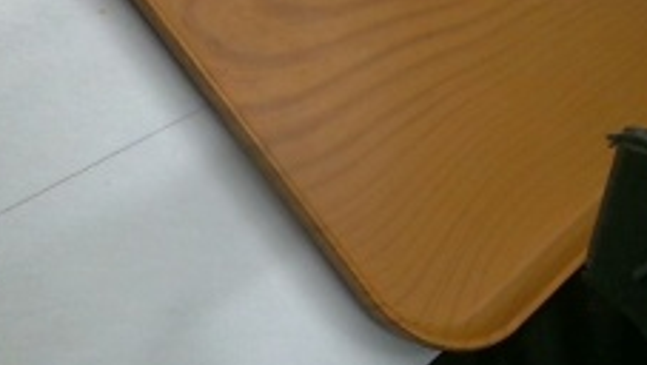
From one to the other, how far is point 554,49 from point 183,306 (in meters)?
0.190

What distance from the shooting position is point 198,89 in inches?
8.07

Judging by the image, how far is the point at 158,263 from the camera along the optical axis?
0.174m

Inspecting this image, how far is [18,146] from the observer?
17.2 centimetres

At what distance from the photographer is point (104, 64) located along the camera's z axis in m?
0.195

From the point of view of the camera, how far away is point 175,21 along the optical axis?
0.681ft

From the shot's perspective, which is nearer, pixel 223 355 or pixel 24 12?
pixel 223 355

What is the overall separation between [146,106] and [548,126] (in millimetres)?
154

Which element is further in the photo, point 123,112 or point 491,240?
point 491,240

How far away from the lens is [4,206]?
0.163 meters

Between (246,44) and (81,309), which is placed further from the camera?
(246,44)

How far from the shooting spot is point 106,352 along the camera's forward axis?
158mm

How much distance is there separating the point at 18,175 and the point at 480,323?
0.482ft

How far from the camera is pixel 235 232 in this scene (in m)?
0.188

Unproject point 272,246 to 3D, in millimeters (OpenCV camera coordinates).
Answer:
(-16, 20, 190)

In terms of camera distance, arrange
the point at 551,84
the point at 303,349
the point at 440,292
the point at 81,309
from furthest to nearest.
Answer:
the point at 551,84, the point at 440,292, the point at 303,349, the point at 81,309

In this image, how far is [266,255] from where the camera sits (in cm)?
18.9

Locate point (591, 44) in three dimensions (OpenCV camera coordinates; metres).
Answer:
(0.113, -0.059, 0.282)

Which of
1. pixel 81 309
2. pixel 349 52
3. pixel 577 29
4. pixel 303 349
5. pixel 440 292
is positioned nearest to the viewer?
pixel 81 309

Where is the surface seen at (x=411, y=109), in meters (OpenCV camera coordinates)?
(0.031, -0.026, 0.230)

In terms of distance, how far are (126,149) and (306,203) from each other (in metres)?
0.058

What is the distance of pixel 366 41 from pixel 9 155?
0.132 m

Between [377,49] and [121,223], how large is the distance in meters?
0.116
